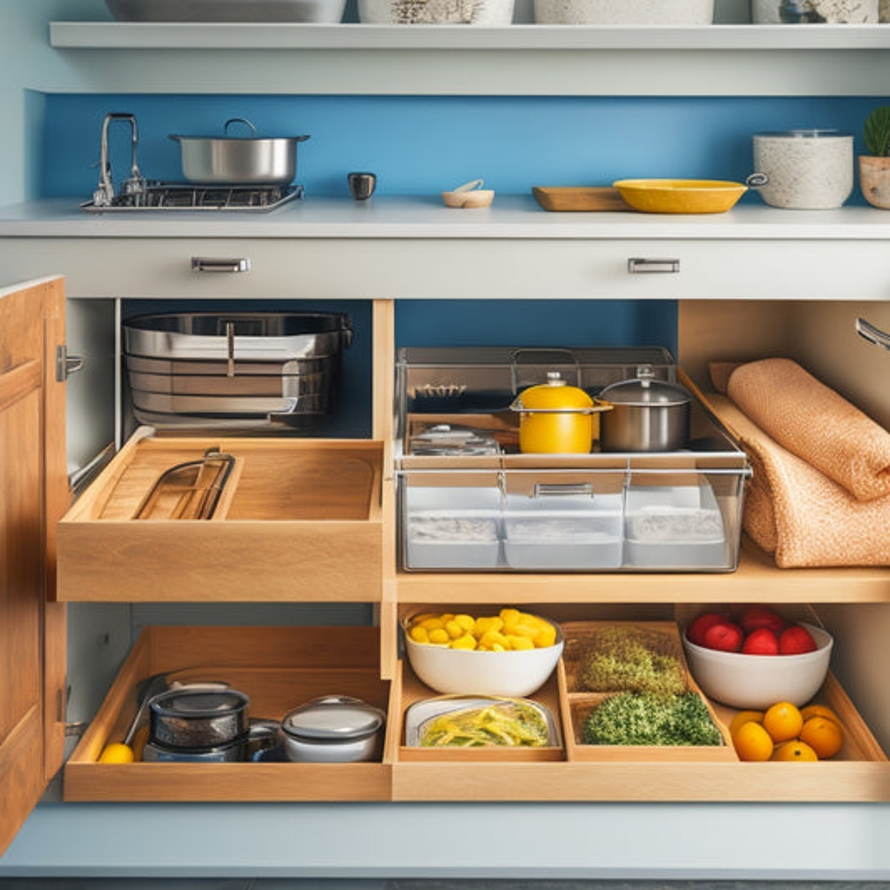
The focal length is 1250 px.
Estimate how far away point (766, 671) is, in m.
2.080
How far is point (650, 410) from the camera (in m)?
2.049
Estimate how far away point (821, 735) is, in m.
1.988
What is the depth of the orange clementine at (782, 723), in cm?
201.2
